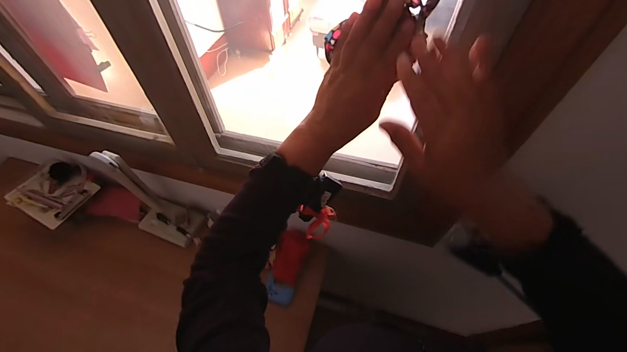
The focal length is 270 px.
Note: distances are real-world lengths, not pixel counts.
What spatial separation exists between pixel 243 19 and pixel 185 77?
2.354m

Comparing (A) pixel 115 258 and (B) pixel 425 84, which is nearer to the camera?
(B) pixel 425 84

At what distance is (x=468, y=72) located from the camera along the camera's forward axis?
243 mm

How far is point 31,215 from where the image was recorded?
0.704 metres

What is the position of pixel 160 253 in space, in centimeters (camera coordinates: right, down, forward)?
(-43.3, 21.9, 76.1)

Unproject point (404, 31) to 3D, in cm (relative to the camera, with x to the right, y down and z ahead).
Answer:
(9.2, -14.6, 27.2)

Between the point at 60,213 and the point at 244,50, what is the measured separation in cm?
229.6

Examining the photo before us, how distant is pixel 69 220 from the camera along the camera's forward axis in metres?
0.742

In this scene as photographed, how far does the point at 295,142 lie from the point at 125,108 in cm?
57.6

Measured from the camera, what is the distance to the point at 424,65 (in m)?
0.236

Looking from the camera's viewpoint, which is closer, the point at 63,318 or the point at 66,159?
the point at 63,318

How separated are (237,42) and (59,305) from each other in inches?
97.70

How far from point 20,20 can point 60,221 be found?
0.482 meters

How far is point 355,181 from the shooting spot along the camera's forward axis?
0.533 m

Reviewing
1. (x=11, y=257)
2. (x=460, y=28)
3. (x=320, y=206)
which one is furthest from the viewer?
(x=11, y=257)

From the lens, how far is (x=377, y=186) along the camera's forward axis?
523 mm

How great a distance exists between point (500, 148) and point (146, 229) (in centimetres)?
85.9

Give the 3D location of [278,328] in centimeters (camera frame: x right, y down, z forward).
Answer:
(-8.2, 36.0, 63.7)

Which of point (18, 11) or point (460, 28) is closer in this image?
point (460, 28)

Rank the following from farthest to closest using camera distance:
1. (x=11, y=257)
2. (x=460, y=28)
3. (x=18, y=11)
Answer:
1. (x=11, y=257)
2. (x=18, y=11)
3. (x=460, y=28)

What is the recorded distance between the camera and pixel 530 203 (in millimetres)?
277

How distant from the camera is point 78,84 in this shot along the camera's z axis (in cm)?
69.8

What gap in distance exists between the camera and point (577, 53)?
0.233 metres
